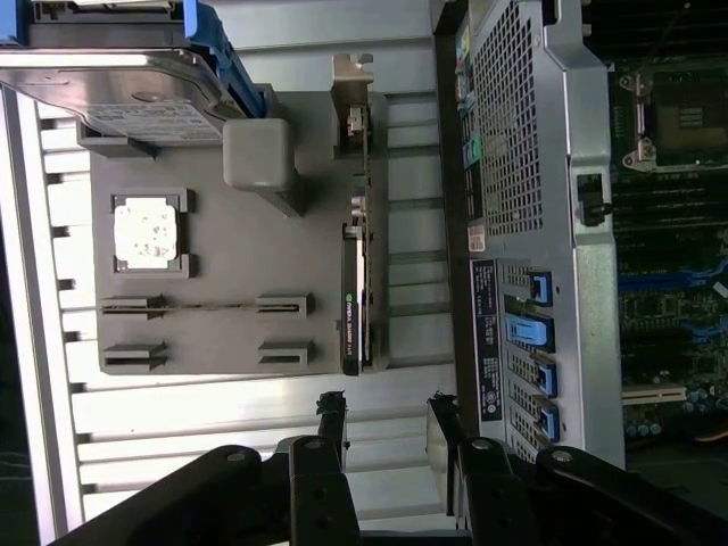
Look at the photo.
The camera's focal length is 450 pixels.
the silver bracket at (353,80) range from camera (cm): 21
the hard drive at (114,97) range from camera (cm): 22
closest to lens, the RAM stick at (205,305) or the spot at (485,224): spot at (485,224)
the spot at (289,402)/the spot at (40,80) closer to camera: spot at (40,80)
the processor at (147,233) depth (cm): 31
